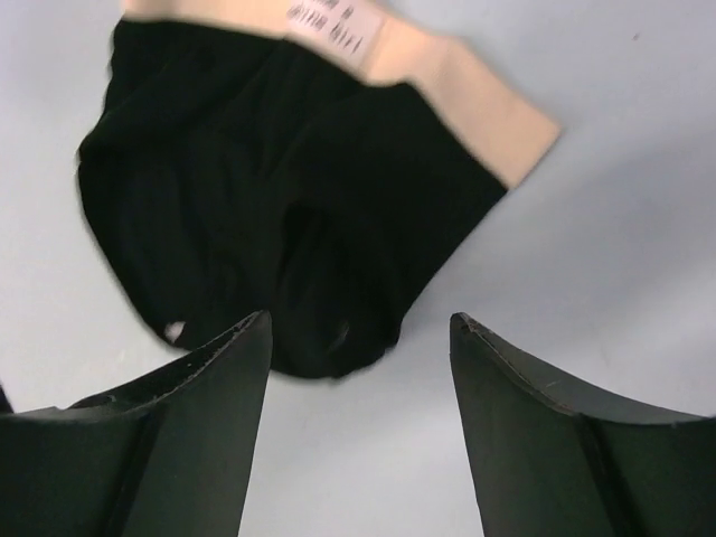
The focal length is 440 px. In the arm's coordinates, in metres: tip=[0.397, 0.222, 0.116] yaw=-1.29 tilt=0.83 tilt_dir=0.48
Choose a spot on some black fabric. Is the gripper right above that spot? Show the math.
Black fabric: at (252, 179)
Going straight down, the gripper lands at: (398, 288)
Gap right in the image ≈ -0.086 m
Gap up in the image ≈ 0.063 m
Image right, in the arm's axes = (cos(yaw), sin(yaw)) = (cos(-1.29), sin(-1.29)) = (0.277, -0.961)
Image up, in the arm's axes = (-sin(yaw), cos(yaw)) = (0.961, 0.277)
Move = gap right * image right + gap up * image up = -0.086 * (0.277, -0.961) + 0.063 * (0.961, 0.277) = (0.037, 0.100) m
Target = tip + move = (0.397, 0.222) + (0.037, 0.100) = (0.434, 0.322) m
Length of the move = sqrt(0.037^2 + 0.100^2) = 0.107 m
Lined up (within 0.02 m)? 0.107 >= 0.02, so no
